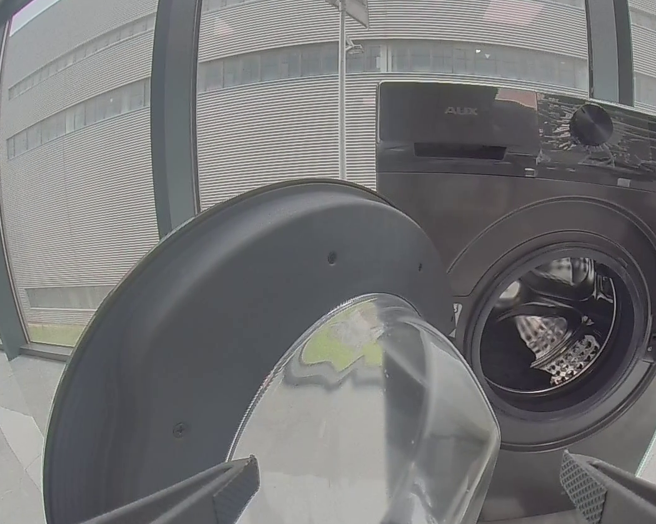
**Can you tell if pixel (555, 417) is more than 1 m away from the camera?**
no

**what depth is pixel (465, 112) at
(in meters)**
approximately 0.378 m

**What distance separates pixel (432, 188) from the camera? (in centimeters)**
approximately 40.9 cm

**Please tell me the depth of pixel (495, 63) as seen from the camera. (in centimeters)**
approximately 89.0 cm

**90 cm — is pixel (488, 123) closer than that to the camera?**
yes

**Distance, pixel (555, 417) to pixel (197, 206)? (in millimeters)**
approximately 1253 mm

